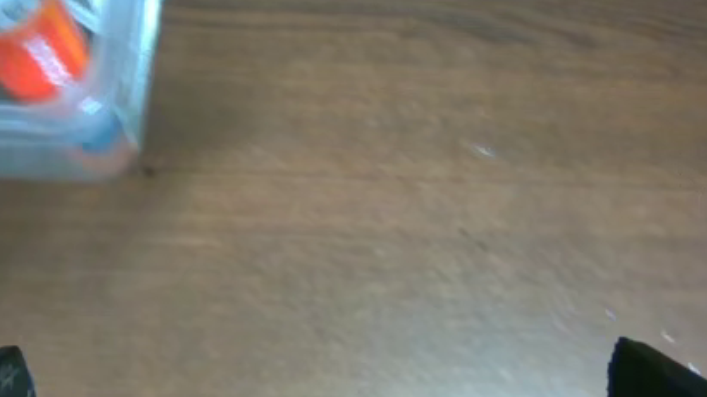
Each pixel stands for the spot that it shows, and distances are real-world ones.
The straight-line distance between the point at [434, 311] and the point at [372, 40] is 5.2 inches.
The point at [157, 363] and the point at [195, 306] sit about 1.1 inches from each other.
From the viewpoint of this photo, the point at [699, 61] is 12.3 inches away.
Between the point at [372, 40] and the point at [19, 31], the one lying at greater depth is the point at [372, 40].
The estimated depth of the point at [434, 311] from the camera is 10.0 inches.
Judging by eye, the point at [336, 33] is 10.8 inches from the camera.
